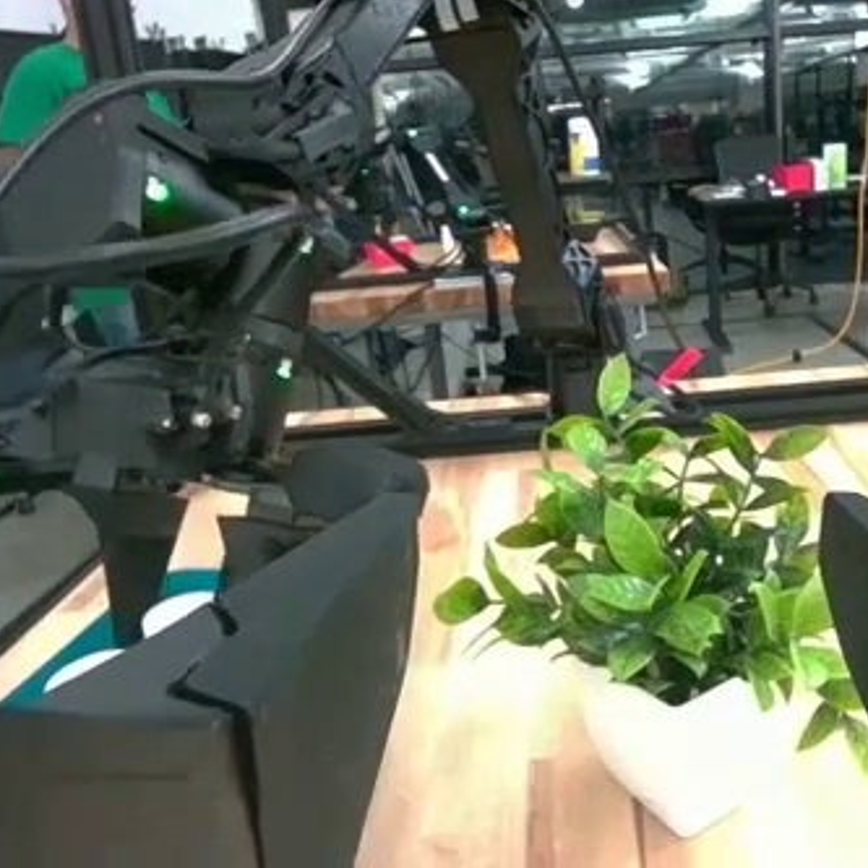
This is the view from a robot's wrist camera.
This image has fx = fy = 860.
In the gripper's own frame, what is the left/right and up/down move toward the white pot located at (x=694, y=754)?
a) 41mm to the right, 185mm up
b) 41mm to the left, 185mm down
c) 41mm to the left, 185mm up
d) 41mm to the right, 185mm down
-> d
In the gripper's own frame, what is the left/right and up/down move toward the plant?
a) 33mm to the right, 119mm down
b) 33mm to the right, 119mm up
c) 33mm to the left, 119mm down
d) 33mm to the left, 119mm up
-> a
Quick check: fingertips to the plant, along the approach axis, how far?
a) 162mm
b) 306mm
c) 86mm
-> a
